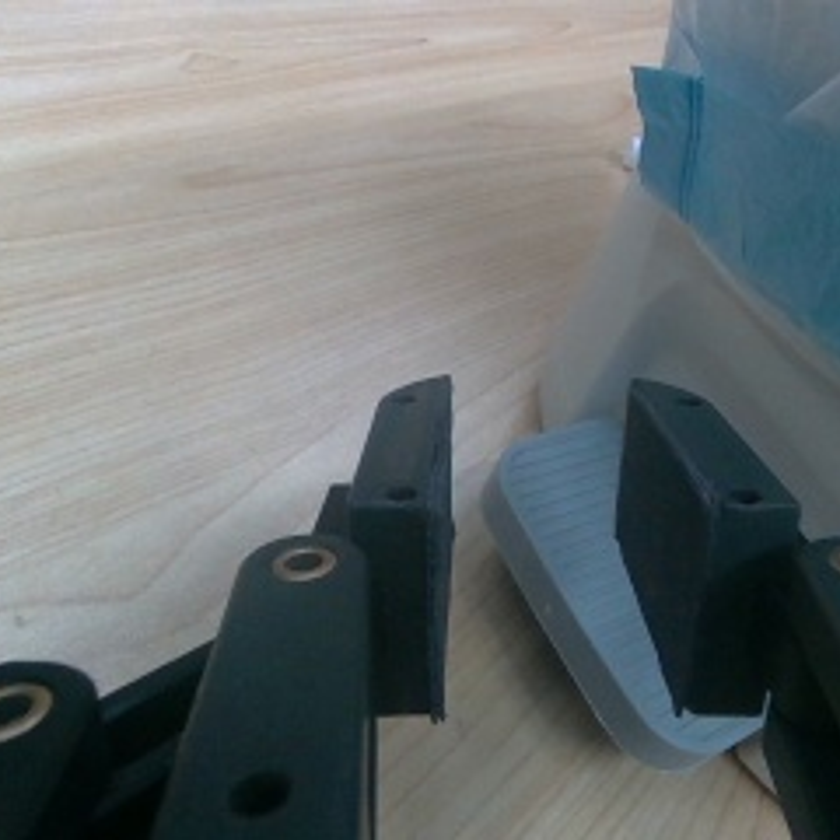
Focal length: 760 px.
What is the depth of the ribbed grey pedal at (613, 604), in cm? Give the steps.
Real span ~ 6.5 cm
Edges: (535, 438), (690, 764)
Apparent span = sqrt((690 - 535)**2 + (764 - 438)**2) = 361 px
Distance = focal length * real span / apparent span = 760 * 6.5 / 361 = 13.7 cm
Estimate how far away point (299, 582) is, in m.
0.070
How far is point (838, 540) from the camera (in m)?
0.075
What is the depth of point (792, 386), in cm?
12.4
